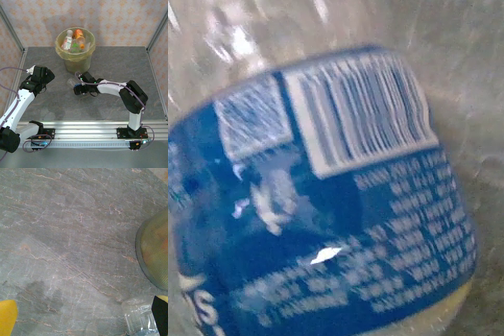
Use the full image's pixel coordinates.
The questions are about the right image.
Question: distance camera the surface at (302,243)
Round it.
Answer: The camera is 7 cm from the surface at (302,243).

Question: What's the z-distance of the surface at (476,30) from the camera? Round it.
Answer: I'd estimate 12 cm.

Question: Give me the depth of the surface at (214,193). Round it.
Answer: That's 7 cm.

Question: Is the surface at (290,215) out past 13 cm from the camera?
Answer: no

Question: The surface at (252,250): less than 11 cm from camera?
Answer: yes

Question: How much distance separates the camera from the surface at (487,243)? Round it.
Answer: 12 cm, roughly.

